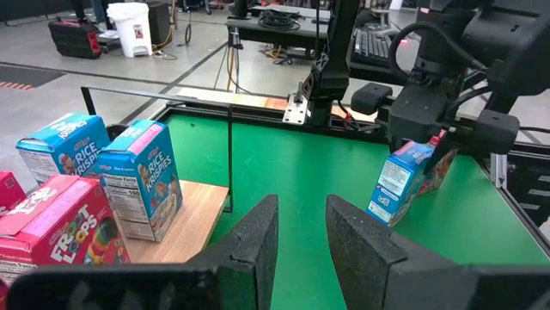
**Question:** Can you tell how far the spot at pixel [253, 54] is from the camera?
**Answer:** 4093 mm

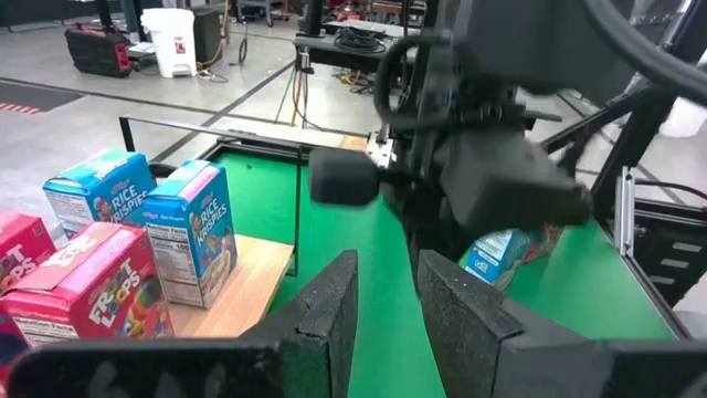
**Question:** Can you tell how far the spot at pixel [246, 253] is from the camera?
**Answer:** 417 mm

